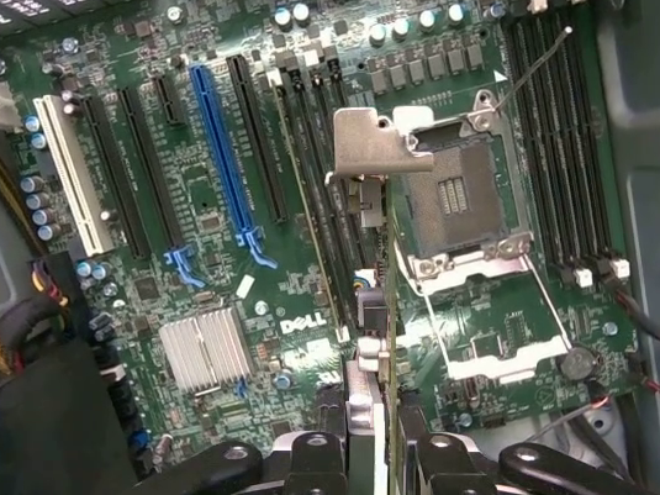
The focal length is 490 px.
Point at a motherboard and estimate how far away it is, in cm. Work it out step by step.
Pixel: (173, 147)
Edge pixels: (41, 237), (611, 159)
Size in pixels = √((611 - 41)² + (237 - 159)²) = 575 px
True size ≈ 31.9 cm
Distance = focal length · true size / size in pixels = 490 · 31.9 / 575 = 27.2 cm
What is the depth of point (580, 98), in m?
0.26
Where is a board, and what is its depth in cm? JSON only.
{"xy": [130, 42], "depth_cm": 25.7}
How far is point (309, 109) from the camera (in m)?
0.26
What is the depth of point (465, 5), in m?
0.25
